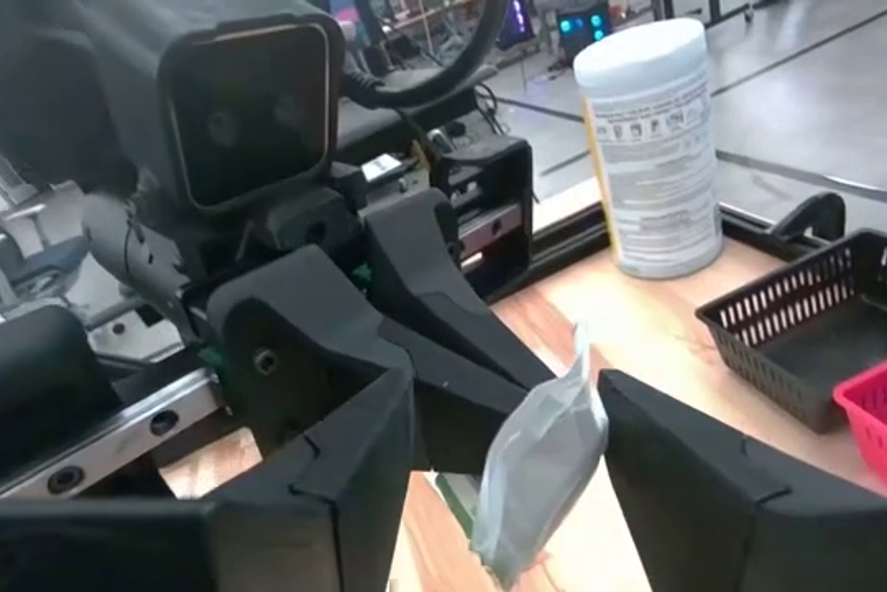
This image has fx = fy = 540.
Measured left/right from the fingertips, the black bin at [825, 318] sits 27.4 cm to the right.
Looking down the gripper's axis, the fingertips are behind the black bin by 28.4 cm.
